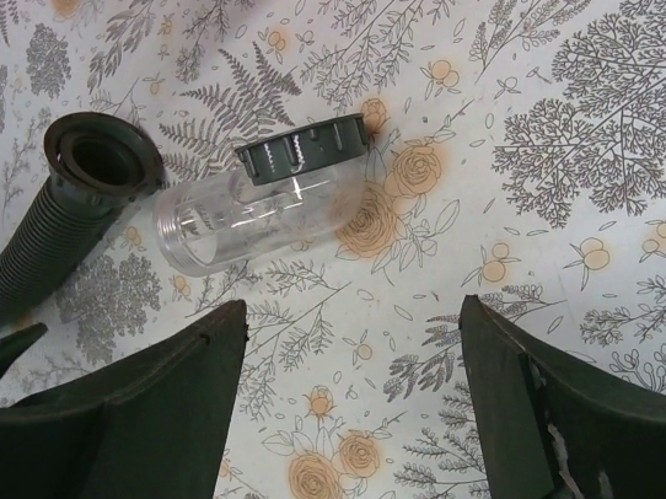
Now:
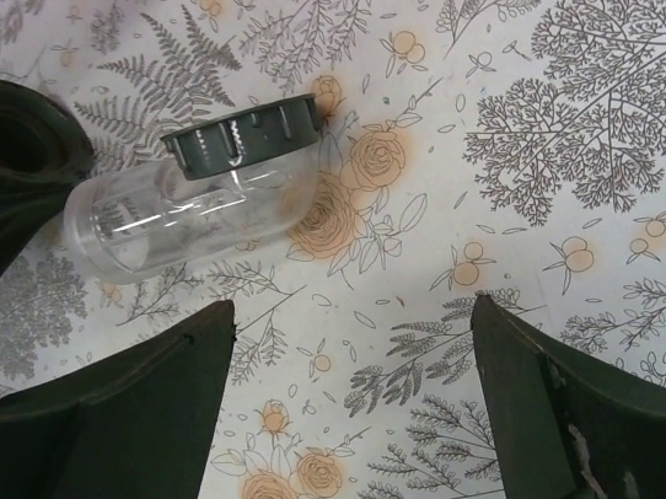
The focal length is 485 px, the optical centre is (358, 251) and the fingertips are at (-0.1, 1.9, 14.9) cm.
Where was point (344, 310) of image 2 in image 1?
[385, 304]
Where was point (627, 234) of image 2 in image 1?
[639, 235]
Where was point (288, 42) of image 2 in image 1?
[341, 71]
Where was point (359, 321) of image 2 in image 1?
[398, 313]
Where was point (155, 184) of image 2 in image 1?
[228, 190]
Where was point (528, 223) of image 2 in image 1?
[550, 225]
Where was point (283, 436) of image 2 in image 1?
[327, 419]
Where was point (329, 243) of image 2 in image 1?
[373, 244]
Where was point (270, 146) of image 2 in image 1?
[325, 156]
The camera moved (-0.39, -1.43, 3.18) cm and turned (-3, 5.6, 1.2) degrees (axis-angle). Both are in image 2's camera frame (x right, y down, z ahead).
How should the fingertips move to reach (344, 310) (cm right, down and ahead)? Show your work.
Same point in image 1: (385, 304)
Lens distortion: small
With the camera's turn undone = (385, 304) rotated by (3, -5.6, -1.2) degrees = (338, 278)
Shift in y = 278 - 310 = -32 px
Pixels from centre = 278 - 251 = 27 px
Depth = (focal length * move down - pixels from centre * move ahead) / shift = (485 * (-1.43) - 27 * 3.18) / (-32) = (-693.55 - 85.86) / (-32) = -779.41 / (-32) = 24.4 cm
Right of the camera = (x - centre x) * depth / focal length = (344 - 358) * 24.4 / 485 = -0.7 cm
Down from the camera = (y - centre y) * depth / focal length = (310 - 251) * 24.4 / 485 = 3.0 cm
Offset = (right, down, depth) - fingertips = (-0.7, 3.0, 24.4) - (-0.1, 1.9, 14.9) = (-0.6, 1.1, 9.5) cm
Between the fingers? no
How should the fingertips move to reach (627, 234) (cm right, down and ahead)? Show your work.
Same point in image 1: (639, 235)
Lens distortion: small
With the camera's turn undone = (639, 235) rotated by (3, -5.6, -1.2) degrees = (579, 206)
Shift in x = 579 - 627 = -48 px
Pixels from centre = 579 - 358 = 221 px
Depth = (focal length * move right - pixels from centre * move ahead) / shift = (485 * (-0.39) - 221 * 3.18) / (-48) = (-189.15 - 702.78) / (-48) = -891.93 / (-48) = 18.6 cm
Right of the camera = (x - centre x) * depth / focal length = (627 - 358) * 18.6 / 485 = 10.3 cm
Down from the camera = (y - centre y) * depth / focal length = (234 - 251) * 18.6 / 485 = -0.7 cm
Offset = (right, down, depth) - fingertips = (10.3, -0.7, 18.6) - (-0.1, 1.9, 14.9) = (10.4, -2.6, 3.7) cm
Between the fingers? no
